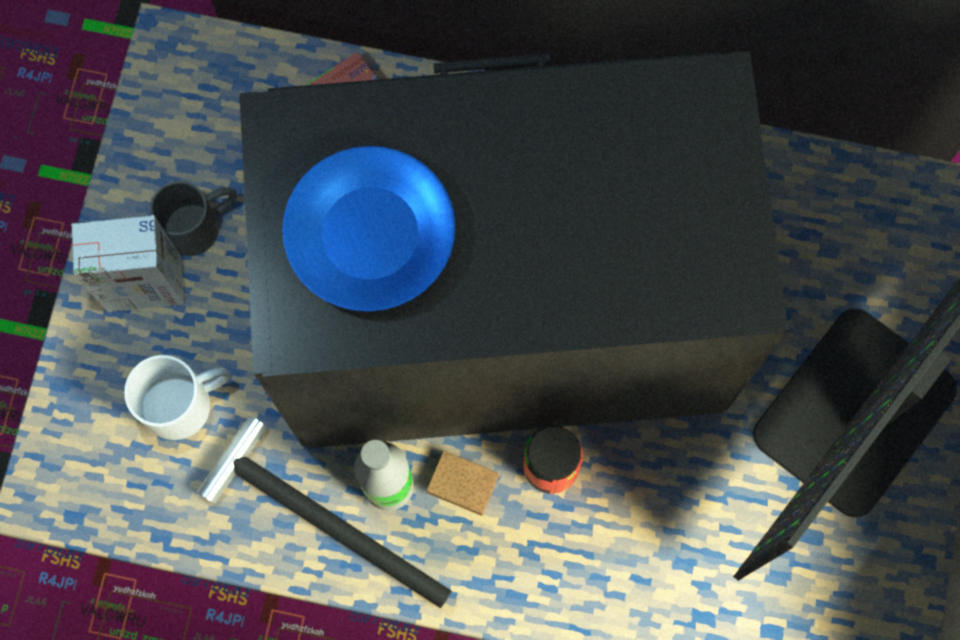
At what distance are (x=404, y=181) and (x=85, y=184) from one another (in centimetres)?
157.5

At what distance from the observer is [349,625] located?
2.80 meters

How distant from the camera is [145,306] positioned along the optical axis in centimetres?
197.8

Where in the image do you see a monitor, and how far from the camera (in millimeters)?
(835, 403), 1941 millimeters

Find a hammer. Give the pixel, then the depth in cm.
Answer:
(312, 512), 189.7 cm

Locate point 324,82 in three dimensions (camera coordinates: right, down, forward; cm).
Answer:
(-19.6, -29.9, 202.0)

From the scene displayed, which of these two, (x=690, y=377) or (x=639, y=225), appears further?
(x=690, y=377)

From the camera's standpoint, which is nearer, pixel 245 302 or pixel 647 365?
pixel 647 365

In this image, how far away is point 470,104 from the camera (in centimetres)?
161.6

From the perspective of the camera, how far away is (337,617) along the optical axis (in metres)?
2.81

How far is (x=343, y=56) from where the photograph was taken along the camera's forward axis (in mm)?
2069

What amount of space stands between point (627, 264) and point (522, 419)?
36.2cm

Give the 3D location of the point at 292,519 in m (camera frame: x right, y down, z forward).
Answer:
(-0.225, 0.239, 1.921)

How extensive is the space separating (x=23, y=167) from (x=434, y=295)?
1.68 metres

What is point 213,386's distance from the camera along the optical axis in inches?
76.22

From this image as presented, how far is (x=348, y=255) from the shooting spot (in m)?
1.57

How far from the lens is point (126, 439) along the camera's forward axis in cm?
194.7

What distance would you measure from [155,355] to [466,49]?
0.76 m

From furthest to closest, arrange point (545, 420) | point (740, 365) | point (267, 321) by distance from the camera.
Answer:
point (545, 420)
point (740, 365)
point (267, 321)
